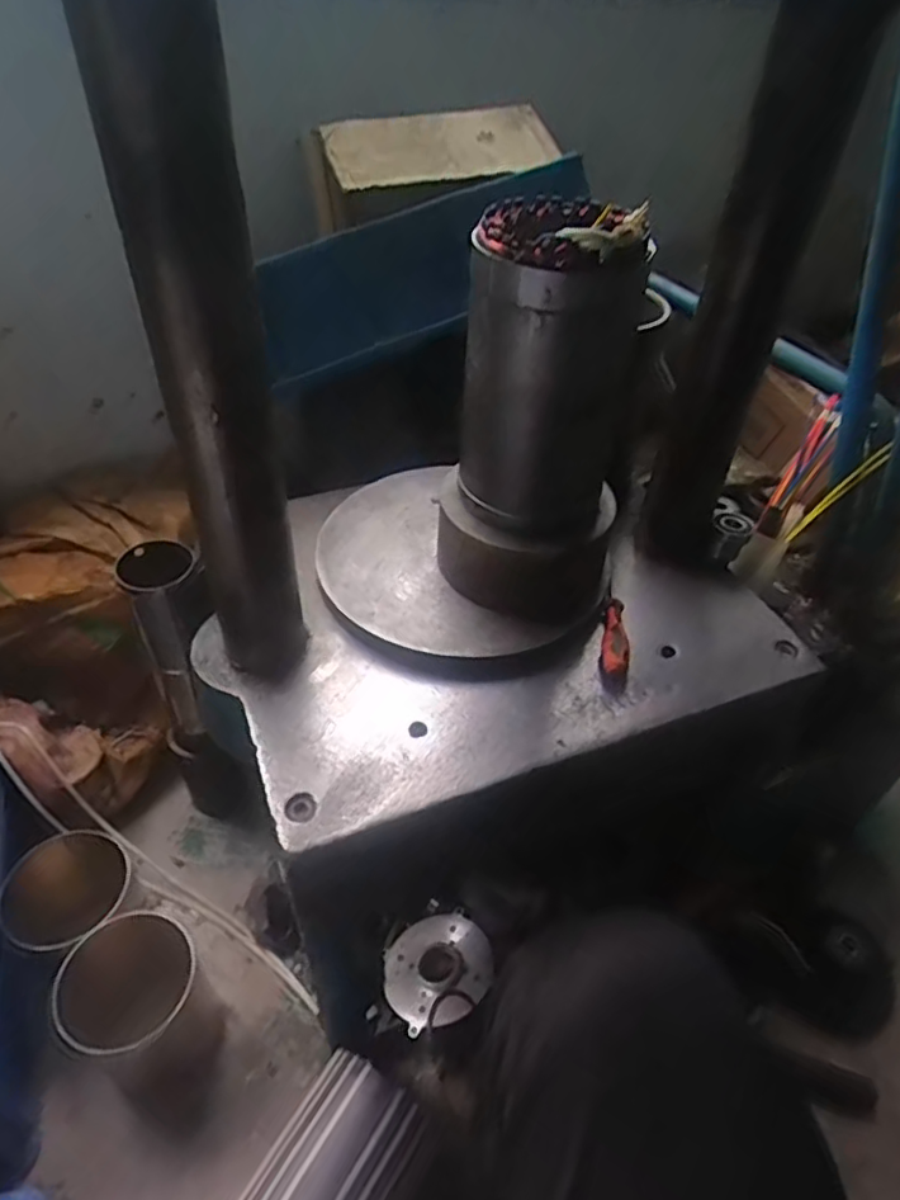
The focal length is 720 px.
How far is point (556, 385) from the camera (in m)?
0.48
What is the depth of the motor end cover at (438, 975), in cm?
78.2
